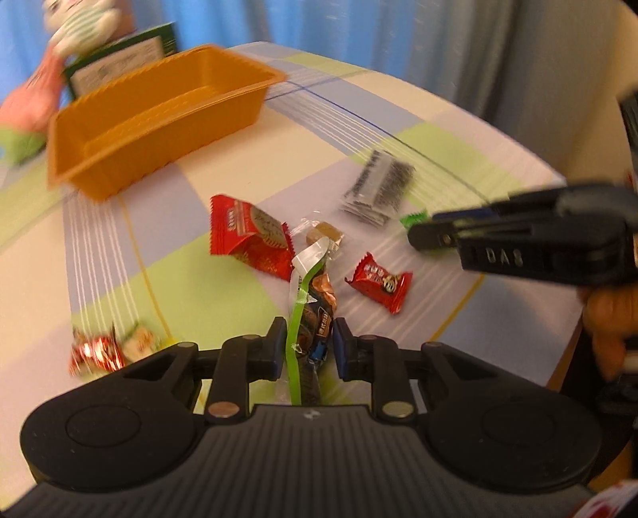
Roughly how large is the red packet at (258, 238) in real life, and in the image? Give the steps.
True size ≈ 5.9 cm
Edge pixels: (210, 222), (293, 250)
Size in the image = √((293 - 210)² + (250 - 222)²) = 88 px
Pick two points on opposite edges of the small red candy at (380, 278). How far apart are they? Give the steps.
True size ≈ 3.7 cm
Edge pixels: (358, 263), (405, 295)
Size in the image = √((405 - 358)² + (295 - 263)²) = 57 px
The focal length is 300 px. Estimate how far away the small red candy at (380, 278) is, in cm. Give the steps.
Distance = focal length × true size / size in the image = 300 × 3.7 / 57 = 19.5 cm
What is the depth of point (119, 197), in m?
0.256
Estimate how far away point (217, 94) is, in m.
0.381
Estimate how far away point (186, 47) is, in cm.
63.0
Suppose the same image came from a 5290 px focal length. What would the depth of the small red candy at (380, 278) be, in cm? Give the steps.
Distance = focal length × true size / size in the image = 5290 × 3.7 / 57 = 343.4 cm
